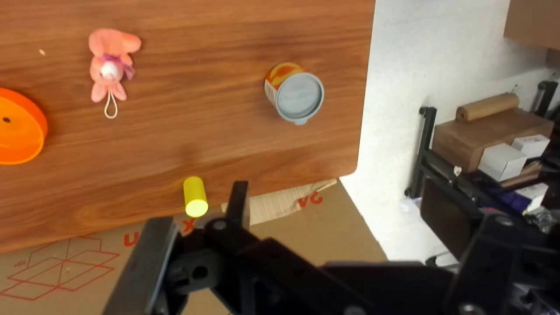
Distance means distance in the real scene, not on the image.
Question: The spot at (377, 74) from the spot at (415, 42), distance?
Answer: The distance of the spot at (377, 74) from the spot at (415, 42) is about 20 cm.

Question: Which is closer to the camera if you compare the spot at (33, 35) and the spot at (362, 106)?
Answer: Checking the spot at (33, 35) against the spot at (362, 106), the one with less depth is the spot at (33, 35).

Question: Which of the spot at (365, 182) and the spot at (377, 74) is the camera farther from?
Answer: Depth comparison of the spot at (365, 182) and the spot at (377, 74): the farther is the spot at (365, 182).

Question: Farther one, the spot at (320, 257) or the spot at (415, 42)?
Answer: Comparing how far the spot at (320, 257) and the spot at (415, 42) are from the camera, the farther is the spot at (415, 42).

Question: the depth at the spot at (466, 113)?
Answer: Measured from the camera, the spot at (466, 113) is 150 cm away.

